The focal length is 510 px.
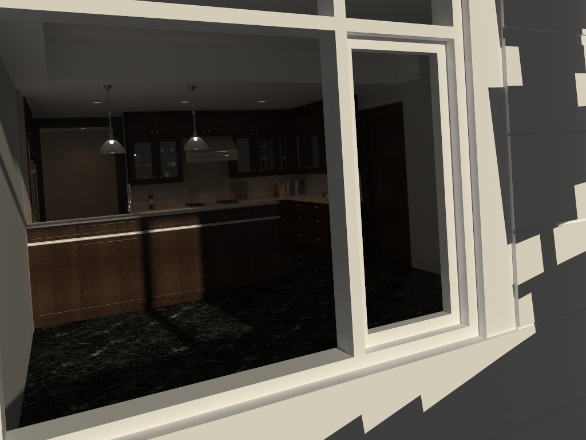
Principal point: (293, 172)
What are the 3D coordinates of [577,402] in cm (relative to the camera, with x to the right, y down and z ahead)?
(170, 138, 302)

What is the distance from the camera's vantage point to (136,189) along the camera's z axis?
8876mm

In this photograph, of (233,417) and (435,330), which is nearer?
(233,417)

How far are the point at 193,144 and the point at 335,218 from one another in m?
3.98

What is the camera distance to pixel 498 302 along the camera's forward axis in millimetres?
2746

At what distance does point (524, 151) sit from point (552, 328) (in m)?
1.04

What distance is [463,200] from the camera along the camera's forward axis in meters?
2.70

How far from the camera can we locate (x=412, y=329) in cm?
262

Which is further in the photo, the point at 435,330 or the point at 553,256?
the point at 553,256

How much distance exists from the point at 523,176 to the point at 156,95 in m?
5.27

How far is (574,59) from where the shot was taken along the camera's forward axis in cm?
303

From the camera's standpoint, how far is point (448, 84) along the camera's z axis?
2.74 metres

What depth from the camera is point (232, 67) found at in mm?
6090

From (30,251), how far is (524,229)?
185 inches

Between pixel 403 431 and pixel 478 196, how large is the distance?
123 centimetres

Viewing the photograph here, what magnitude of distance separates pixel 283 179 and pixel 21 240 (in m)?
6.02

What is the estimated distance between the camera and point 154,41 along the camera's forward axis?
5.57 metres

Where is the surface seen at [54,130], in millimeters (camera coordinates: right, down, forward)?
(-5345, -925, 11330)

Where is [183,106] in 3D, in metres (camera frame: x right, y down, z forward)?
(-1.79, -1.07, 8.32)

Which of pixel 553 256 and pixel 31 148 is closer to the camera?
pixel 553 256

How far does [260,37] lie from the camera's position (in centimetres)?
567

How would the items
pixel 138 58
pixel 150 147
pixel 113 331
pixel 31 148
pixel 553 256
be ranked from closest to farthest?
pixel 553 256 → pixel 113 331 → pixel 138 58 → pixel 31 148 → pixel 150 147

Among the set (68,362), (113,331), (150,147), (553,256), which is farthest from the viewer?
(150,147)
